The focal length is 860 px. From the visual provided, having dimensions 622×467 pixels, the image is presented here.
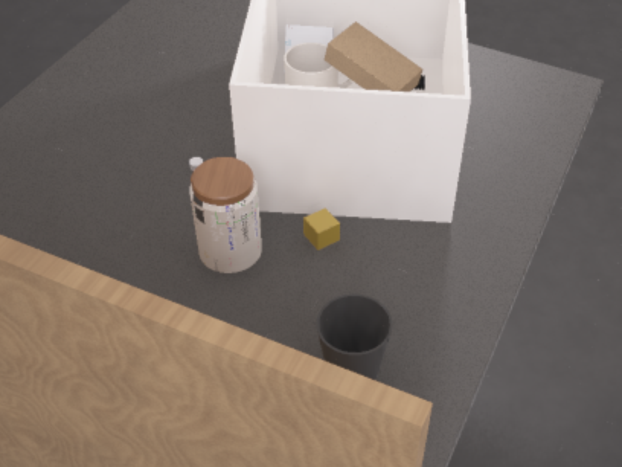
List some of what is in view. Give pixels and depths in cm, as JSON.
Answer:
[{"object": "cup", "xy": [354, 333], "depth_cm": 103.6}, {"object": "box", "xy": [371, 61], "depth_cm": 128.4}, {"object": "block", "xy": [320, 228], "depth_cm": 115.6}, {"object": "jar", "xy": [226, 214], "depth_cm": 106.4}]

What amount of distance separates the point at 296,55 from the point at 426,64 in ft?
0.796

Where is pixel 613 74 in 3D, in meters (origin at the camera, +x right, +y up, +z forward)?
(0.940, 0.496, 2.602)

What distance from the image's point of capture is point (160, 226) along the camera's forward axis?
47.67 inches

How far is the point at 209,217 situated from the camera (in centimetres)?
107.1

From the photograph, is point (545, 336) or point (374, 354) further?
point (545, 336)

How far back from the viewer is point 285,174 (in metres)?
1.174

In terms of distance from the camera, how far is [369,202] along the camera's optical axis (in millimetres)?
1197

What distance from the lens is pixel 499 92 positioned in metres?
1.419

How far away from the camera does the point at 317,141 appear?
3.690 feet

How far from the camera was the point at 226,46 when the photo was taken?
59.39 inches

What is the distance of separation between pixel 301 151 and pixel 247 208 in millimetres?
121

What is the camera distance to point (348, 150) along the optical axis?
113.1cm

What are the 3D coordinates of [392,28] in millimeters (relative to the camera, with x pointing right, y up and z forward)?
(138, 347, 1443)

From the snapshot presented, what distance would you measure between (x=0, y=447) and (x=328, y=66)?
744mm

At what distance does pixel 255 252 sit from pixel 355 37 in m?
0.390
